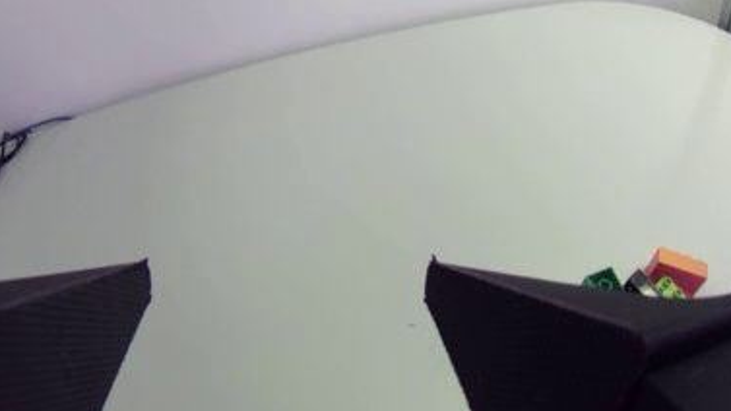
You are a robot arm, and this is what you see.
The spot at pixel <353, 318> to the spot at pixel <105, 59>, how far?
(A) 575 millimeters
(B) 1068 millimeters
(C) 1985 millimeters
(A) 575 millimeters
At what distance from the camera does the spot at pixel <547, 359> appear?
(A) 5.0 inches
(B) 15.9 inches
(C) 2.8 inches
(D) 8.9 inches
(C) 2.8 inches
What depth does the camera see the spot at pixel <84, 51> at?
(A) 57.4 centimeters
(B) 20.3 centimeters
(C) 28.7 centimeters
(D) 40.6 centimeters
(A) 57.4 centimeters
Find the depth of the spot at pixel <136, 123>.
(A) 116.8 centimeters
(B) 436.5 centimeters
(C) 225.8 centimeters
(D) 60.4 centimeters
(D) 60.4 centimeters
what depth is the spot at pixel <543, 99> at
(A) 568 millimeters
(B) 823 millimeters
(A) 568 millimeters
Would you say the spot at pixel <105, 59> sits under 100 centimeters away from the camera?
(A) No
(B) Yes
(B) Yes
